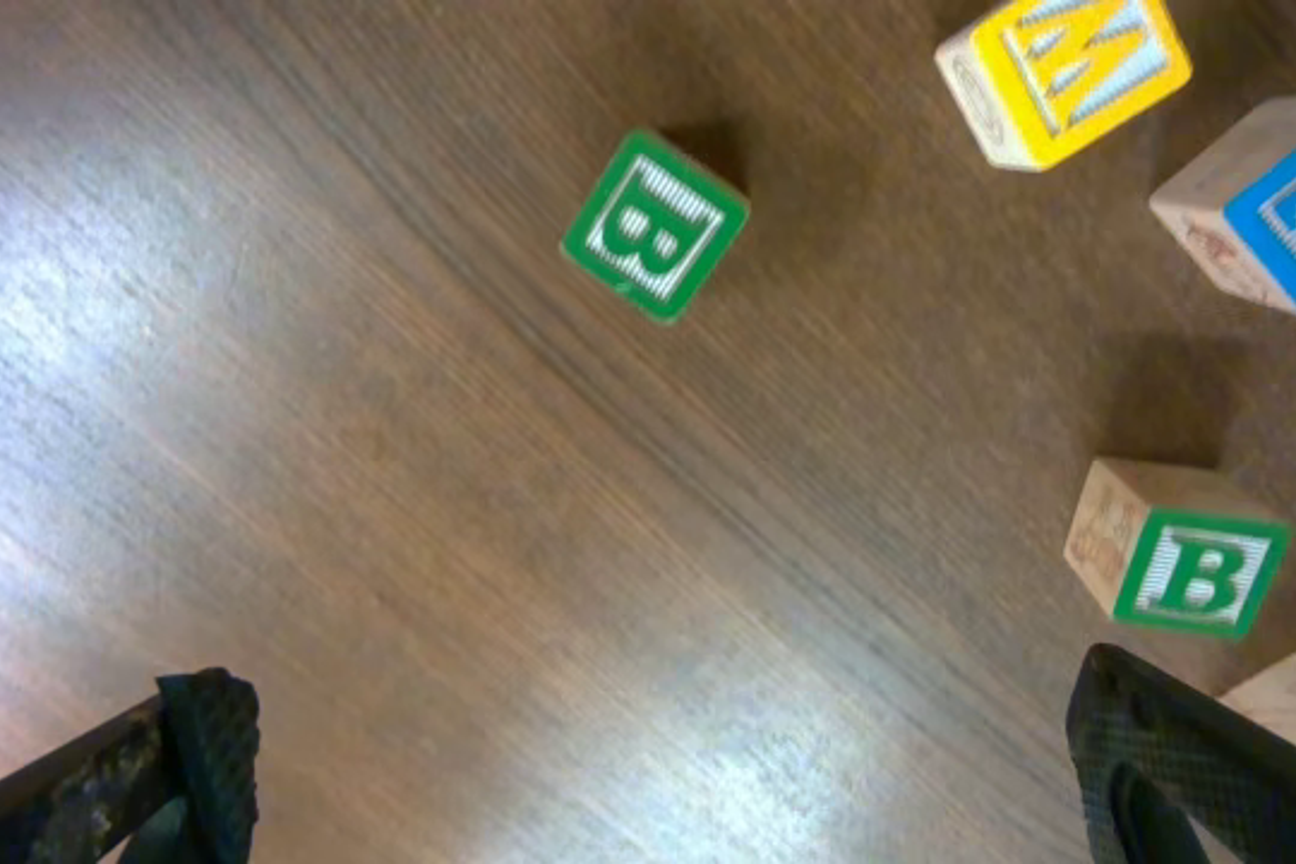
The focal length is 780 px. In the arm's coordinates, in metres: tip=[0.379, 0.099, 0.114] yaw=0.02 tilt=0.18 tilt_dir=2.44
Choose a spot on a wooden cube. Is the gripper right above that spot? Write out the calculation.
Wooden cube: pixel (1280, 207)
Spot straight below the gripper: (700, 411)
Error right in the image ≈ 0.111 m
Error up in the image ≈ 0.057 m
Image right, in the arm's axes = (cos(yaw), sin(yaw)) = (cos(0.02), sin(0.02)) = (1.000, 0.020)
Image up, in the arm's axes = (-sin(yaw), cos(yaw)) = (-0.020, 1.000)
Move = error right × image right + error up × image up = 0.111 × (1.000, 0.020) + 0.057 × (-0.020, 1.000) = (0.110, 0.059) m
New position = tip + move = (0.379, 0.099) + (0.110, 0.059) = (0.489, 0.158) m
Distance to move = √(0.110² + 0.059²) = 0.125 m
Lined up (within 0.02 m)? 0.125 ≥ 0.02, so no
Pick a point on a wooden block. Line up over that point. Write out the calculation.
Wooden block: pixel (1174, 548)
Spot straight below the gripper: (700, 411)
Error right in the image ≈ 0.109 m
Error up in the image ≈ -0.016 m
Image right, in the arm's axes = (cos(yaw), sin(yaw)) = (cos(0.02), sin(0.02)) = (1.000, 0.020)
Image up, in the arm's axes = (-sin(yaw), cos(yaw)) = (-0.020, 1.000)
Move = error right × image right + error up × image up = 0.109 × (1.000, 0.020) + (-0.016) × (-0.020, 1.000) = (0.109, -0.014) m
New position = tip + move = (0.379, 0.099) + (0.109, -0.014) = (0.488, 0.085) m
Distance to move = √(0.109² + (-0.014)²) = 0.110 m
Lined up to begin with (within 0.02 m)? 0.110 ≥ 0.02, so no
